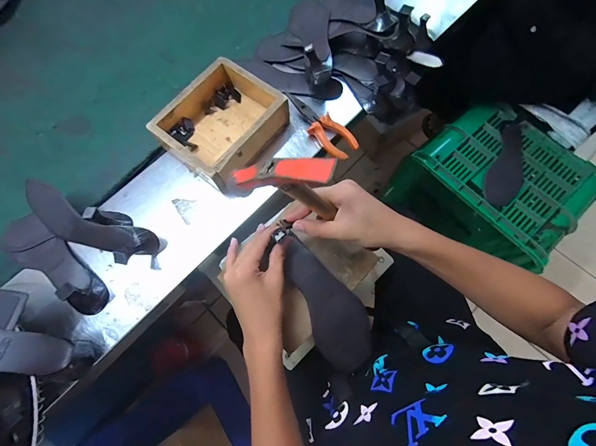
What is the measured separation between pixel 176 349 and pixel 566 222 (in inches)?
49.24

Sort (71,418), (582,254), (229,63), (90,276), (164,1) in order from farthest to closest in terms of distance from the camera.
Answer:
1. (582,254)
2. (71,418)
3. (164,1)
4. (229,63)
5. (90,276)

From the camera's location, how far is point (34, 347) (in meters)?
0.359

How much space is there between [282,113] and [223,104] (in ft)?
0.384

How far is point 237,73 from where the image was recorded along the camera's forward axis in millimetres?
494

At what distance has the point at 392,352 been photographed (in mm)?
427

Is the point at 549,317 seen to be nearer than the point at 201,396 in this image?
Yes

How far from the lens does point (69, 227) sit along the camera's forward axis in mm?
446

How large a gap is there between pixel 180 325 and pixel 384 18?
1.133m

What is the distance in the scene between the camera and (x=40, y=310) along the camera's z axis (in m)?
0.449

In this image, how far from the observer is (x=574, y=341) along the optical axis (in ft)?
0.954

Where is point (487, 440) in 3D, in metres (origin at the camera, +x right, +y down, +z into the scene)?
(0.132, 0.151, 0.203)

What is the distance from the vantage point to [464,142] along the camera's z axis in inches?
29.54

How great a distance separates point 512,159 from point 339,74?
50.9cm

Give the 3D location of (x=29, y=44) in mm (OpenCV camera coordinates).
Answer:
(-562, -374, 610)

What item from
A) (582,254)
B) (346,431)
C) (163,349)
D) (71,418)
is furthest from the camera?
(582,254)

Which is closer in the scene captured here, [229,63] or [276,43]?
[229,63]

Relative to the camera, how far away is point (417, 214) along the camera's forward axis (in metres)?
1.333

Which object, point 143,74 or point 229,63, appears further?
point 143,74

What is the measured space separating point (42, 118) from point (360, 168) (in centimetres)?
108.9

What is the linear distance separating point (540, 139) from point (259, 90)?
720 millimetres

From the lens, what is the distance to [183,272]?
1.513ft

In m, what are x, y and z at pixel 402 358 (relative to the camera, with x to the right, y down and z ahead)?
(0.145, 0.188, 0.404)
